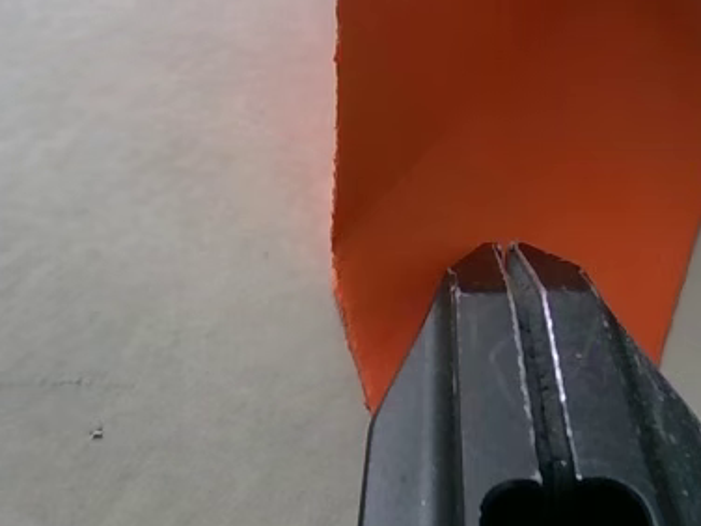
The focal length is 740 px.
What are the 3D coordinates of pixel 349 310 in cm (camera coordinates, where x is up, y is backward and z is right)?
(-0.6, -10.0, 0.0)

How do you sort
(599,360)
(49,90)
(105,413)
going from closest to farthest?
(599,360) → (105,413) → (49,90)

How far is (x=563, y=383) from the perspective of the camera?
0.211ft

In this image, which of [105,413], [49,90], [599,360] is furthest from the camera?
[49,90]

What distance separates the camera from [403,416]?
0.064 meters

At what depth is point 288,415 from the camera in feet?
0.325

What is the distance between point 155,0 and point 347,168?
0.060 metres

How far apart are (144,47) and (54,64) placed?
0.57 inches

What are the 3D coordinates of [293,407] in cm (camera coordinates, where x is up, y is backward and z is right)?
(-1.9, -9.9, -0.7)

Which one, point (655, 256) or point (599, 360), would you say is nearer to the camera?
point (599, 360)

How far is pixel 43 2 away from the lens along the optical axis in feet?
0.435

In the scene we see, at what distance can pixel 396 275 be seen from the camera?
9.6cm

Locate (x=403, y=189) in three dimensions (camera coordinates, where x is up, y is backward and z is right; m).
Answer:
(0.010, -0.101, 0.007)

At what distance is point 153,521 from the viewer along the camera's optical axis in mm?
92

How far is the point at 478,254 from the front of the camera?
91 mm

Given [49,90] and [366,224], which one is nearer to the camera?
[366,224]

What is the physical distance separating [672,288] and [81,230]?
90 mm

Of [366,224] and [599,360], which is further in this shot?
[366,224]

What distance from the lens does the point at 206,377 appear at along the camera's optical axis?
10.1 centimetres

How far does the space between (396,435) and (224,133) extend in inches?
2.86

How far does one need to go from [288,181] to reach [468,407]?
0.063 meters

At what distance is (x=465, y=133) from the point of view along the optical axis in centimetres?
10.7
